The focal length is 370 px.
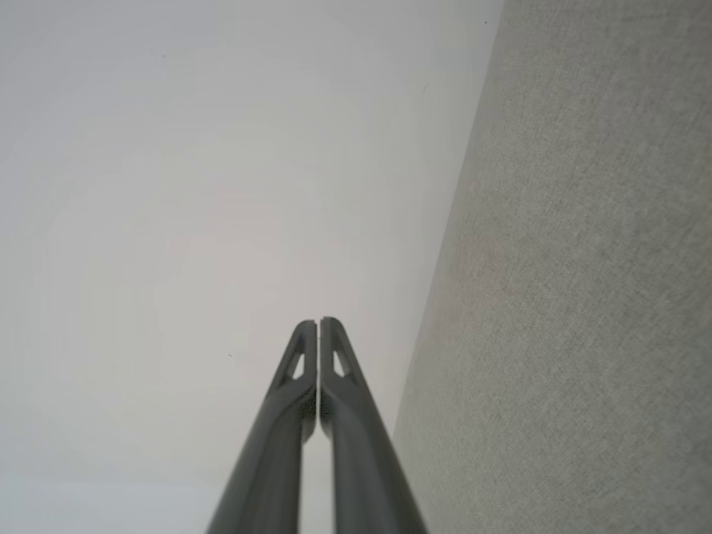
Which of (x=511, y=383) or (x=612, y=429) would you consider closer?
(x=612, y=429)

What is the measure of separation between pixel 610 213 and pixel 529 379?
98 mm

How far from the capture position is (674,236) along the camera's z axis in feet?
0.489

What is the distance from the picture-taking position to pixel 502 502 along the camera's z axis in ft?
0.772

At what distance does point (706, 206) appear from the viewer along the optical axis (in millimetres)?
139

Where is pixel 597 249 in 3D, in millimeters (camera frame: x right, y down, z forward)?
(110, -8, 181)

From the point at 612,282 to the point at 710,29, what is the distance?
0.096 metres

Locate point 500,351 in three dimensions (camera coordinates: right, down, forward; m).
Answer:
(0.094, 0.056, 0.250)

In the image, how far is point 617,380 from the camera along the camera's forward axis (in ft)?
0.548

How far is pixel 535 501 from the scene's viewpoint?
20.5 centimetres

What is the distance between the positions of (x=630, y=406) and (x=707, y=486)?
37 mm

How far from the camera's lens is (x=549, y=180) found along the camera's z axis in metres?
0.218

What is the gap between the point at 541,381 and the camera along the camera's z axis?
21.0 cm

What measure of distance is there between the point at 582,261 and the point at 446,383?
0.585ft

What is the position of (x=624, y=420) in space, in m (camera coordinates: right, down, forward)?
(0.114, 0.066, 0.162)

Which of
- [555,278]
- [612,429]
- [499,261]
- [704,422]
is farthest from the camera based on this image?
[499,261]

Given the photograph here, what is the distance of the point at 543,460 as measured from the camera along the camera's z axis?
0.664 feet

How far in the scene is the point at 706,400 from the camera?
0.133 meters

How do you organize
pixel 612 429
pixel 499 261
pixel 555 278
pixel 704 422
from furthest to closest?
pixel 499 261, pixel 555 278, pixel 612 429, pixel 704 422

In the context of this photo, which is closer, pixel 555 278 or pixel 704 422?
pixel 704 422

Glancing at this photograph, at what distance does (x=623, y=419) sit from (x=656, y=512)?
1.41 inches

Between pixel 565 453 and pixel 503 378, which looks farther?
pixel 503 378
